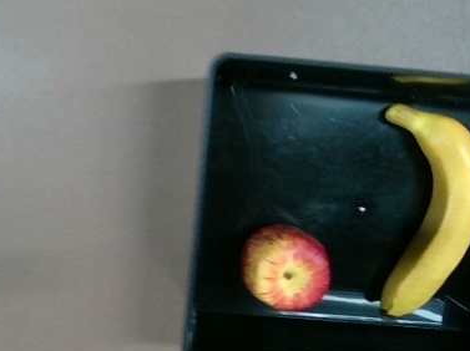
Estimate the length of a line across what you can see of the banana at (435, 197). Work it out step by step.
True size ≈ 15.7 cm
Edges: (433, 295), (437, 115)
Apparent size = √((437 − 433)² + (295 − 115)²) = 180 px
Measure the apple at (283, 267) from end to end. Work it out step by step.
True size ≈ 7.1 cm
Edges: (242, 267), (329, 267)
Apparent size = 329 − 242 = 87 px
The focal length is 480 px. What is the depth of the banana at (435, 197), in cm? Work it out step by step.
Depth = focal length × true size ÷ apparent size = 480 × 15.7 ÷ 180 = 41.9 cm
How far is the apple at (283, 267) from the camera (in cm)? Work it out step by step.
Depth = focal length × true size ÷ apparent size = 480 × 7.1 ÷ 87 = 39.2 cm
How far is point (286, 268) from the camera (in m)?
0.392
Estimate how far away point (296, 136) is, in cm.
43.4
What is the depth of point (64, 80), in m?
0.428
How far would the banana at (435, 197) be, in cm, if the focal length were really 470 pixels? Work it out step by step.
Depth = focal length × true size ÷ apparent size = 470 × 15.7 ÷ 180 = 41.0 cm
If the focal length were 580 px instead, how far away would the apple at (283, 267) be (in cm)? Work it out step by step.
Depth = focal length × true size ÷ apparent size = 580 × 7.1 ÷ 87 = 47.3 cm
